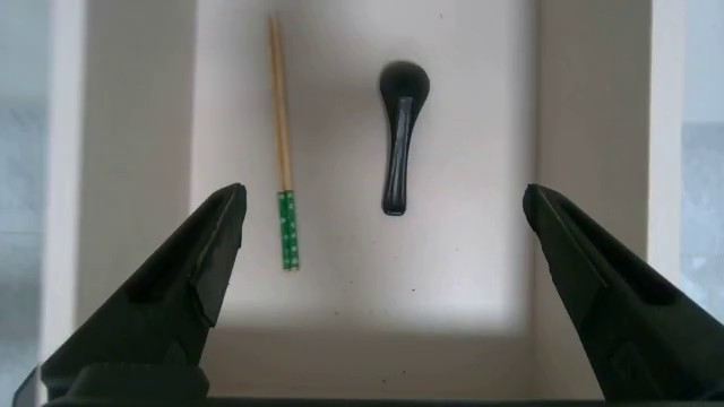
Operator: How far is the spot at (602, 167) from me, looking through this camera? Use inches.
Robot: 9.3 in
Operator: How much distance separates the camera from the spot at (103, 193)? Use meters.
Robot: 0.238 m
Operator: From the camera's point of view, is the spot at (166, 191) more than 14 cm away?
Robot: yes
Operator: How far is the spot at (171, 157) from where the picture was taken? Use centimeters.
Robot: 30.9 cm
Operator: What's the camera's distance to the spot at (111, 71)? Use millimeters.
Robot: 239 mm
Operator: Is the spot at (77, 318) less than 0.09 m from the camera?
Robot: no
